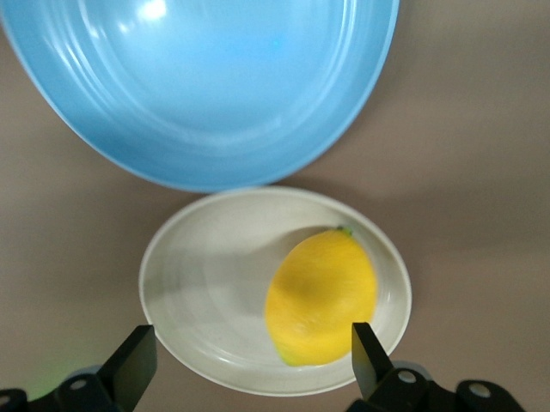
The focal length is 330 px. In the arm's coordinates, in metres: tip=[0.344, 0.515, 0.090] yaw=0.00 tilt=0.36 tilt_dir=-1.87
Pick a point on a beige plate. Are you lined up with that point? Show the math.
Beige plate: pixel (206, 293)
Going straight down, the gripper lands at: (271, 248)
Gap right in the image ≈ -0.051 m
Gap up in the image ≈ -0.045 m
Image right, in the arm's axes = (cos(yaw), sin(yaw)) = (cos(0.00), sin(0.00)) = (1.000, 0.000)
Image up, in the arm's axes = (-sin(yaw), cos(yaw)) = (0.000, 1.000)
Move = gap right × image right + gap up × image up = -0.051 × (1.000, 0.000) + (-0.045) × (0.000, 1.000) = (-0.051, -0.045) m
Target = tip + move = (0.344, 0.515) + (-0.051, -0.045) = (0.293, 0.470) m
Distance to move = √((-0.051)² + (-0.045)²) = 0.068 m
Lined up (within 0.02 m)? 0.068 ≥ 0.02, so no
